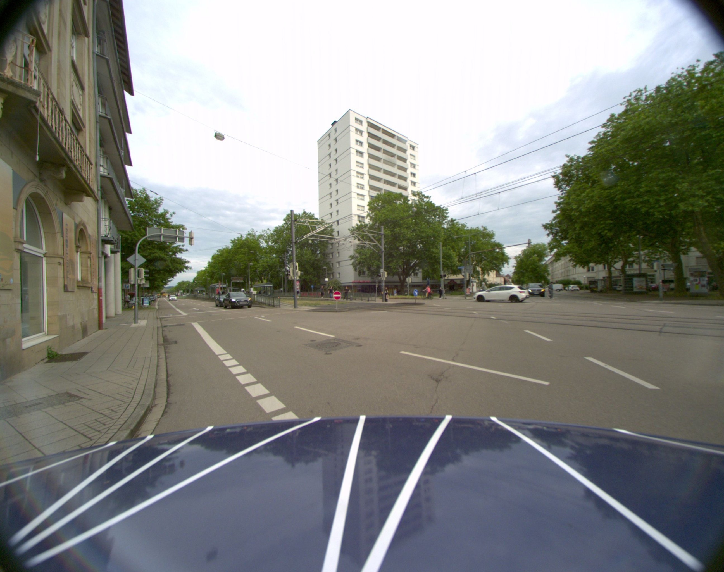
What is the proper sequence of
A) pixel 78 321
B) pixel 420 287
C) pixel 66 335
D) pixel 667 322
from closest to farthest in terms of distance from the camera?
pixel 66 335 < pixel 78 321 < pixel 667 322 < pixel 420 287

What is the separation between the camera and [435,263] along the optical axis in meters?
50.6

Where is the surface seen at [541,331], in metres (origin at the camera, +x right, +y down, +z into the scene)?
(5.88, 1.41, 8.40)

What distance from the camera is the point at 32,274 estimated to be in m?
6.38

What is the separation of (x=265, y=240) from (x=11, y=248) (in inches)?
2971

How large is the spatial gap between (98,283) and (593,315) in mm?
22422

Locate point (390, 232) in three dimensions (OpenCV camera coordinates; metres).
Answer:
(4.53, -9.48, 42.76)

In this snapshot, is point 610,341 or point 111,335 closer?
point 610,341

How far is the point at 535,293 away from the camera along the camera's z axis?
62.7ft

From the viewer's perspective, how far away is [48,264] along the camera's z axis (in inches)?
260

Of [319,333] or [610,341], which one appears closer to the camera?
[610,341]

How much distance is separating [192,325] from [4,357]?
31.7ft

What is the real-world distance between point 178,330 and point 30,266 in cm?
626

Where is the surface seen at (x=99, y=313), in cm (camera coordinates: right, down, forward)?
(-1119, 103, 1077)

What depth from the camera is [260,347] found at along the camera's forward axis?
797 cm

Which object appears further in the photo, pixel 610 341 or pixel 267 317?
pixel 267 317

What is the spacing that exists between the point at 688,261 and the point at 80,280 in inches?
3490

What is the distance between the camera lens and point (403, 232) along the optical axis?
1743 inches

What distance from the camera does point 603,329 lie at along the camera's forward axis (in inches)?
324

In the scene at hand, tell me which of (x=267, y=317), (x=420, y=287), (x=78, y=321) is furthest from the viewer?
(x=420, y=287)

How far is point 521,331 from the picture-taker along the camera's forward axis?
855cm

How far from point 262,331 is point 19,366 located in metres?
6.48

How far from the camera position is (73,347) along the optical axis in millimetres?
7876
